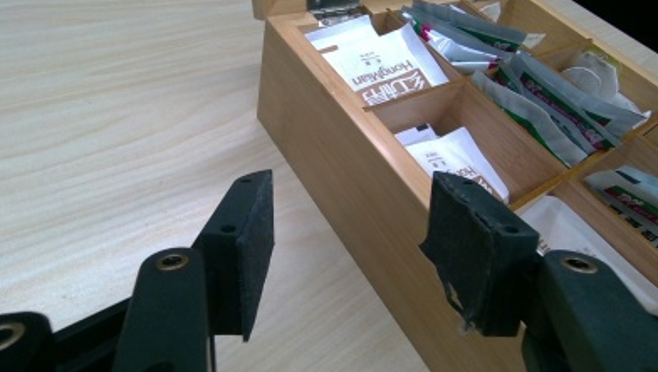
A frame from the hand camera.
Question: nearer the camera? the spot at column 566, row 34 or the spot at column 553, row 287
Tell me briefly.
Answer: The spot at column 553, row 287, I think.

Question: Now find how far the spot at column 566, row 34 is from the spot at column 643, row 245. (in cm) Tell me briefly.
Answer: Approximately 18.6 cm.

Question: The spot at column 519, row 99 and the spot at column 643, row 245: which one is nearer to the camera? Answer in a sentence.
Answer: The spot at column 643, row 245 is closer to the camera.

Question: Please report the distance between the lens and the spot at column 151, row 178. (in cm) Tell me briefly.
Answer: Somewhere near 20.6 cm.

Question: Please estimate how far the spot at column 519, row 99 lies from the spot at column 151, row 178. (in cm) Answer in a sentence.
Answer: My estimate is 20.3 cm.

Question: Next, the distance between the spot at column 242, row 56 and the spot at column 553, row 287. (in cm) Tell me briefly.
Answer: Best guess: 27.6 cm.

